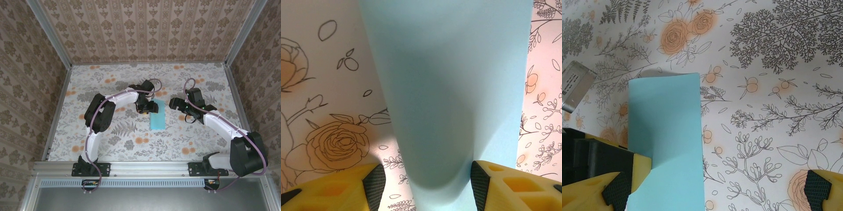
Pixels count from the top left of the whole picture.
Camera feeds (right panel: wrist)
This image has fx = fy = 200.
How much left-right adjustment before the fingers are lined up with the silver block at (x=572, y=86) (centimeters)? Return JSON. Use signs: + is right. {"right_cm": -12.4}
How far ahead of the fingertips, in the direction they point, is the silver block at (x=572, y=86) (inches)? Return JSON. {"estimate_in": 3.7}
